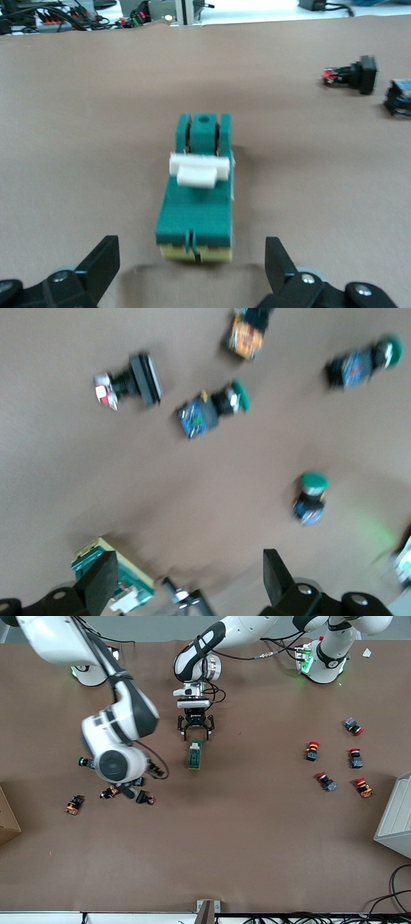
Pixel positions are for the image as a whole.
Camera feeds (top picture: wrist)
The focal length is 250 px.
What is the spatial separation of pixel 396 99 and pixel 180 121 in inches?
9.31

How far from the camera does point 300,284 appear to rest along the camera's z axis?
0.102m

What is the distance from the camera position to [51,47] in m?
0.543

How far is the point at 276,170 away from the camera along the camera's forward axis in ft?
0.699

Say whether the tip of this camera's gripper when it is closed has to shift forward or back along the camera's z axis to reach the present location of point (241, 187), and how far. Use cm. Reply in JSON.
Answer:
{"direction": "forward", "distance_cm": 3.6}

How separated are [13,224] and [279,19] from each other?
2.312 feet

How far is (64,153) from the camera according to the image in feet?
0.808

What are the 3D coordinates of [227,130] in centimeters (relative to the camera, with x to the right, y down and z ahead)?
(1.5, -1.9, 18.2)

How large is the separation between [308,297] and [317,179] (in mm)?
126

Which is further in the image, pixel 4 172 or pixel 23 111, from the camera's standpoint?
pixel 23 111

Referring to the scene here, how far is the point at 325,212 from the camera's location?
0.178 meters

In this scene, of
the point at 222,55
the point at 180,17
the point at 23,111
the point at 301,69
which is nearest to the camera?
the point at 23,111

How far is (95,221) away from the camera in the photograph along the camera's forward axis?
18.1 centimetres

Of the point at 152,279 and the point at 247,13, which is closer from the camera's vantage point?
the point at 152,279

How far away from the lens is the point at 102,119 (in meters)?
0.293

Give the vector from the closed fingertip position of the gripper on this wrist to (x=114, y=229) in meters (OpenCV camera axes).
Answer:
(-0.055, -0.011, 0.011)

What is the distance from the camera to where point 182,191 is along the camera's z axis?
0.160 m

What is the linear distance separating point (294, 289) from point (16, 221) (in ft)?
0.649

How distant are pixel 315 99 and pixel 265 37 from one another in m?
0.281

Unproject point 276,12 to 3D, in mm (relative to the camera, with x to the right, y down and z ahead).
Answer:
(204, -422, 722)

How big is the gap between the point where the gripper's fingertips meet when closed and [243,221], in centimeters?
4.1

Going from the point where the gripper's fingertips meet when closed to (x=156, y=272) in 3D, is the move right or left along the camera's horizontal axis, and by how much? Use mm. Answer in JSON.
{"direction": "left", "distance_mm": 20}

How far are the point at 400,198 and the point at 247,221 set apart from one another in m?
0.118

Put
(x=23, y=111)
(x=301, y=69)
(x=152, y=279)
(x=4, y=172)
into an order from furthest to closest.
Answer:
1. (x=301, y=69)
2. (x=23, y=111)
3. (x=4, y=172)
4. (x=152, y=279)

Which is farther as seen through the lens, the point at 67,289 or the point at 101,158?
the point at 101,158

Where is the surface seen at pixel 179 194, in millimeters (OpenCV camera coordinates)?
(-18, 24, 159)

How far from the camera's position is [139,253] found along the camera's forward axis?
160mm
